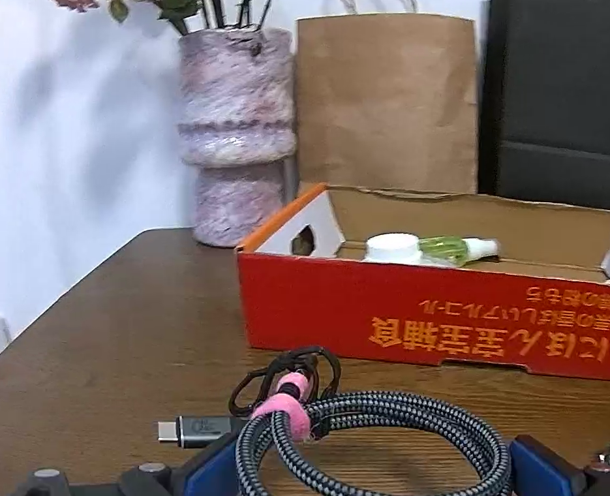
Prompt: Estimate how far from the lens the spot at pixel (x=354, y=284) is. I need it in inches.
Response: approx. 12 in

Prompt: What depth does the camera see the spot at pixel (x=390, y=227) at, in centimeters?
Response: approx. 51 cm

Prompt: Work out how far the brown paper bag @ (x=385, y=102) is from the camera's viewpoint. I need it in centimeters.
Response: approx. 52 cm

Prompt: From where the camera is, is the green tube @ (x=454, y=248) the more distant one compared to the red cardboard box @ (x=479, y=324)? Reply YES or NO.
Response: YES

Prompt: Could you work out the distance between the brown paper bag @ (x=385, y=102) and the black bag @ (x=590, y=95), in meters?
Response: approx. 0.23 m

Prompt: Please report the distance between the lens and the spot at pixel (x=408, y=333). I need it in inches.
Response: approx. 12 in

